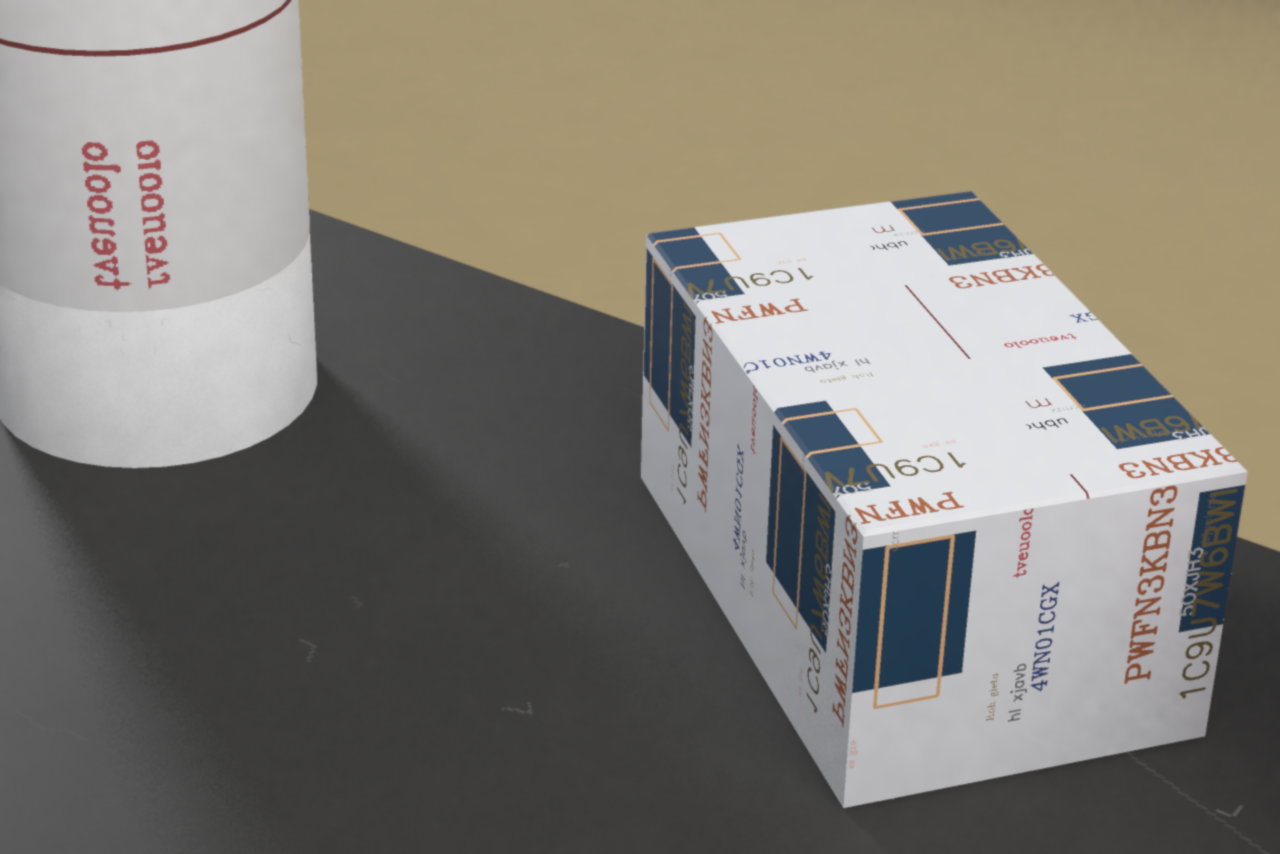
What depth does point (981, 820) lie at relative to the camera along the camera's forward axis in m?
0.495

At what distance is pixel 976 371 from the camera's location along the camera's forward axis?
0.514 m

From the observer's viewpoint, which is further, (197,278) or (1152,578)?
(197,278)

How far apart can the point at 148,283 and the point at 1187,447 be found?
227 mm

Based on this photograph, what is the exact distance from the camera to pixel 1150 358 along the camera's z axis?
8.153 feet

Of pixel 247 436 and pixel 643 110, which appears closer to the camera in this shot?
pixel 247 436

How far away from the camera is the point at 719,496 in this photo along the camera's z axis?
541mm

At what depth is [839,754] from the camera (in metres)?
0.493

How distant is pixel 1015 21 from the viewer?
319.7 centimetres

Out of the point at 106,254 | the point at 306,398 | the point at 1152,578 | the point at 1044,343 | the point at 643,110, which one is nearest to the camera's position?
the point at 1152,578

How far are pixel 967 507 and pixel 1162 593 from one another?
4.8cm

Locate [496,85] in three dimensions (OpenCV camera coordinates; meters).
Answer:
(-0.163, -0.389, 3.003)

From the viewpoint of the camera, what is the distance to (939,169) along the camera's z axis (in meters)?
2.833

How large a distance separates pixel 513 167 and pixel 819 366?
232.5cm

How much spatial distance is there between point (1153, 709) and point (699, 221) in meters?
2.223

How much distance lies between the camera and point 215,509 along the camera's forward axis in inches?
22.90

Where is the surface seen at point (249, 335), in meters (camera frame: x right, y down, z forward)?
(-0.088, -0.021, 0.591)

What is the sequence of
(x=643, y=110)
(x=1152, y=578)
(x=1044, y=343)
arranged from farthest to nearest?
(x=643, y=110), (x=1044, y=343), (x=1152, y=578)

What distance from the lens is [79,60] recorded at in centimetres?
54.5

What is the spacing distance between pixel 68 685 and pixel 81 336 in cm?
9.0

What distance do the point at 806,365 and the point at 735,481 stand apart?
0.099 feet

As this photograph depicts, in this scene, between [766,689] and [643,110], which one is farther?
[643,110]

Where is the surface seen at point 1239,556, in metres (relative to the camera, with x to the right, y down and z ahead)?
(0.130, 0.028, 0.573)
